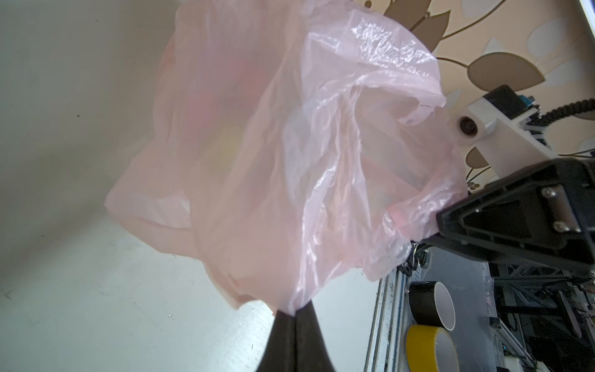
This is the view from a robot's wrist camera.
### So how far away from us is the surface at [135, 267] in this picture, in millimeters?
about 200 millimeters

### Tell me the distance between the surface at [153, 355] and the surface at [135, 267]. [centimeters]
about 7.6 centimeters

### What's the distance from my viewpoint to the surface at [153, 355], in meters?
about 0.189 meters

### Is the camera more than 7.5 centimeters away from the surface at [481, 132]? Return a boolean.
true

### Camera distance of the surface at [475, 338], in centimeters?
about 55.4 centimeters

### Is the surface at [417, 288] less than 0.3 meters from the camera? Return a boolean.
false

